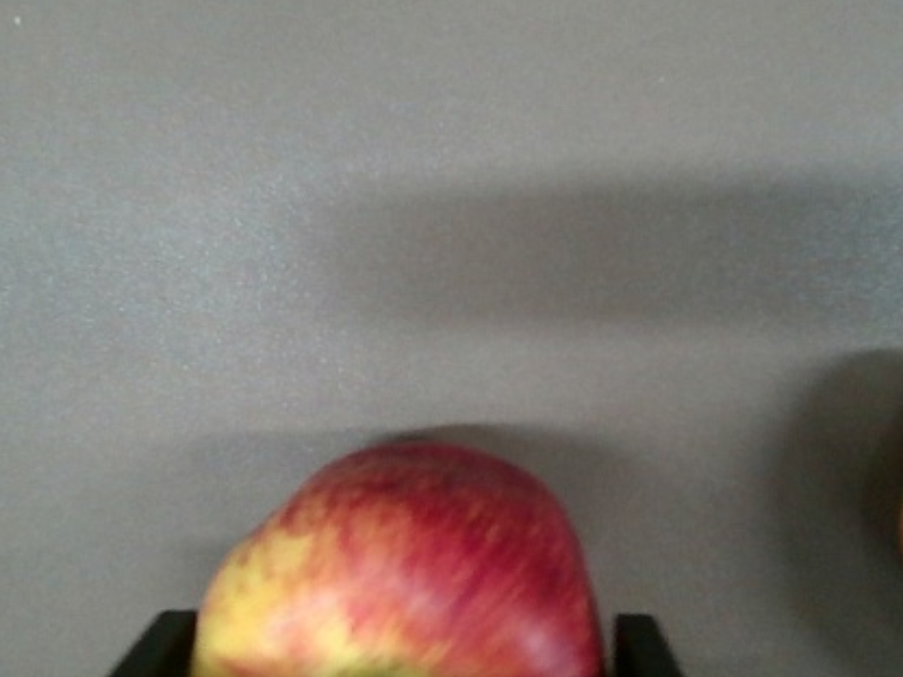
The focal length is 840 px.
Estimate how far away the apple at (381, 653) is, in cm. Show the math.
True span ≈ 6.2 cm
Endpoints: (194, 653), (602, 653)
Span in the image = 602 - 194 = 408 px
Depth = focal length × true span / span in the image = 840 × 6.2 / 408 = 12.8 cm
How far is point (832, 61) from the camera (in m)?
0.173
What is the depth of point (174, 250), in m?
0.183
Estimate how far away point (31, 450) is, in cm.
18.9
